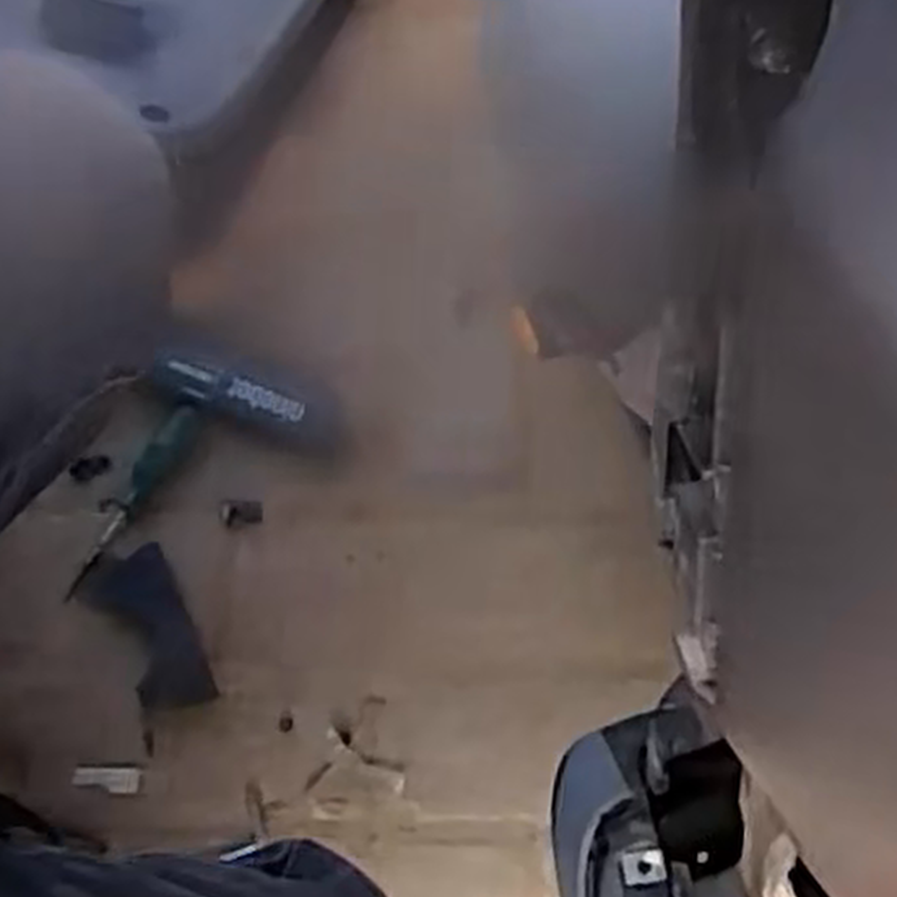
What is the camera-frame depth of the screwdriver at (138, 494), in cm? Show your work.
Edge pixels: (202, 416), (65, 596)
True size parallel to the image plane ≈ 14.7 cm
Apparent size = sqrt((202 - 65)^2 + (596 - 416)^2) = 226 px
Focal length ≈ 1260 px
Depth = focal length * true size / apparent size = 1260 * 14.7 / 226 = 82.0 cm
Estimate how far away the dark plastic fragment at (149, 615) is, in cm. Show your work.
Edge pixels: (113, 555), (180, 708)
True size parallel to the image plane ≈ 10.6 cm
Apparent size = sqrt((180 - 113)^2 + (708 - 555)^2) = 167 px
Depth = focal length * true size / apparent size = 1260 * 10.6 / 167 = 80.0 cm
